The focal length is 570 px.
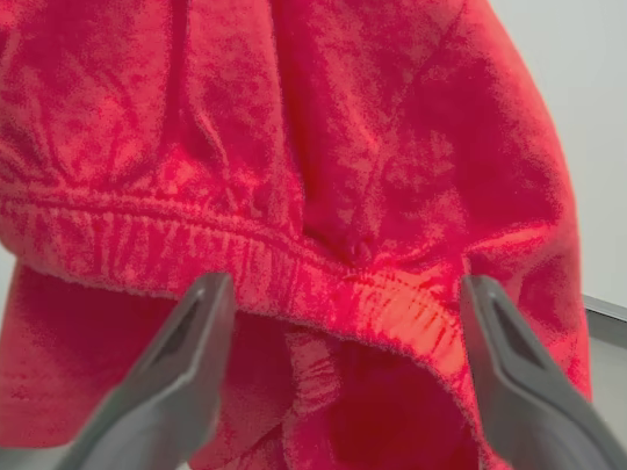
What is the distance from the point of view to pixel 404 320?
0.133m

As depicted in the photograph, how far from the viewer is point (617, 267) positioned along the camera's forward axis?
0.678 metres

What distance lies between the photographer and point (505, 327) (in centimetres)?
9.2

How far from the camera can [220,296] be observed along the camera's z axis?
98 millimetres

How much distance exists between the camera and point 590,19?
573 millimetres

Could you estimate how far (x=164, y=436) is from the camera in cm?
7.7

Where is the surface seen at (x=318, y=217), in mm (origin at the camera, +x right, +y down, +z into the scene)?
(2, -4, 145)

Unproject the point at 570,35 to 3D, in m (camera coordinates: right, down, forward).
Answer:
(0.271, -0.210, 0.590)

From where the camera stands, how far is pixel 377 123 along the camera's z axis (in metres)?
0.140

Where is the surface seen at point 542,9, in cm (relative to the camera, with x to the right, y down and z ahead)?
(24.3, -23.8, 59.4)

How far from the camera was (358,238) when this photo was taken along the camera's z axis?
144 millimetres

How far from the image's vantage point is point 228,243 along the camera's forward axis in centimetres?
13.0

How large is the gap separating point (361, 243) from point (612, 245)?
0.627 meters
